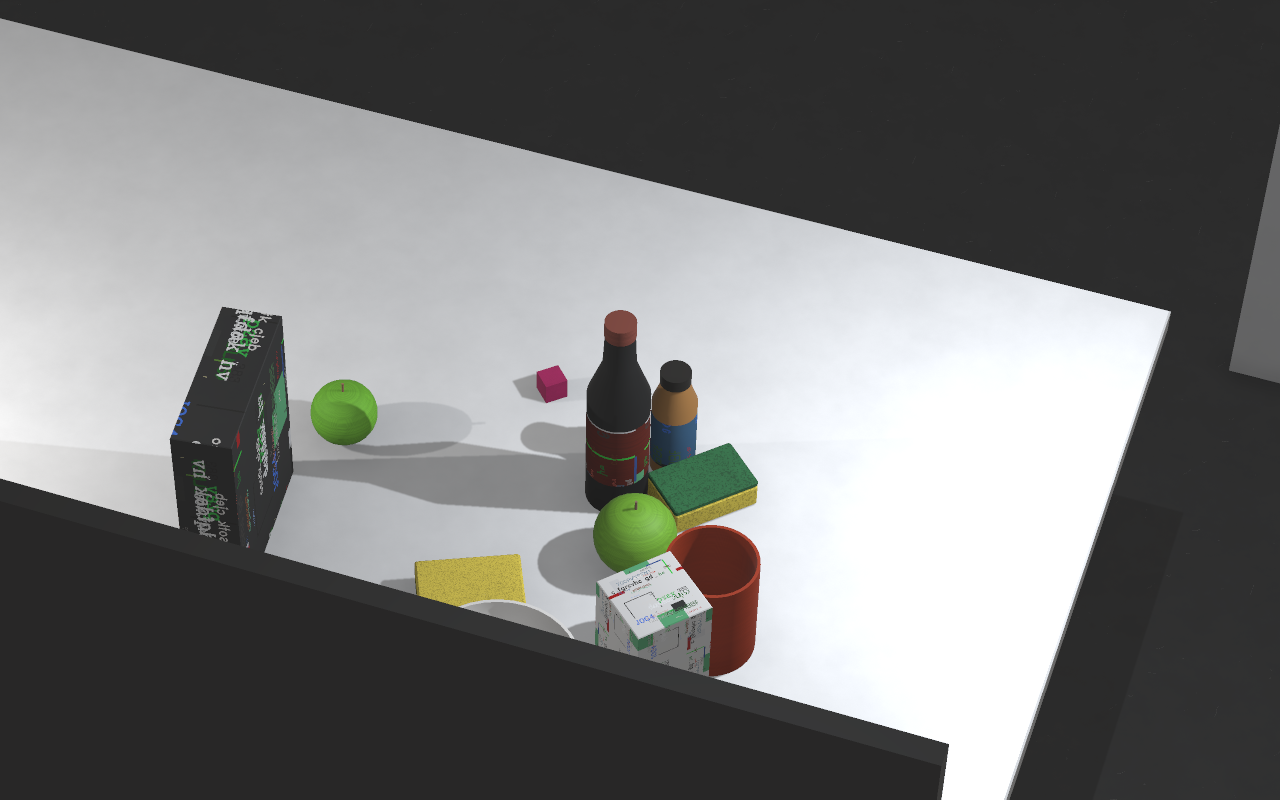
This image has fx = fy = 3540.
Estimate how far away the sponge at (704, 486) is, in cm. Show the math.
True size: about 9.2 cm
Endpoints: (662, 502), (749, 470)
Apparent size = sqrt((749 - 662)^2 + (502 - 470)^2) = 93 px
Depth = focal length * true size / apparent size = 3540 * 9.2 / 93 = 350.2 cm
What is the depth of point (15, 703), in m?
2.747
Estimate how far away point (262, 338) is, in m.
3.211
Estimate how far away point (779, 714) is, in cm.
244.8
